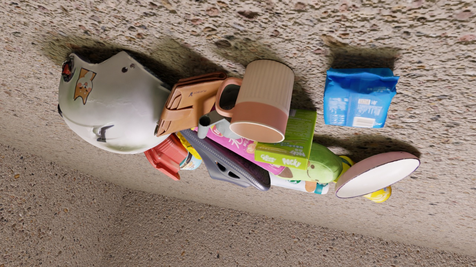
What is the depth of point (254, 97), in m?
0.485
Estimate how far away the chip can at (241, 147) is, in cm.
72.1
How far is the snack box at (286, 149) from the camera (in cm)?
59.3
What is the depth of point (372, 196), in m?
0.866
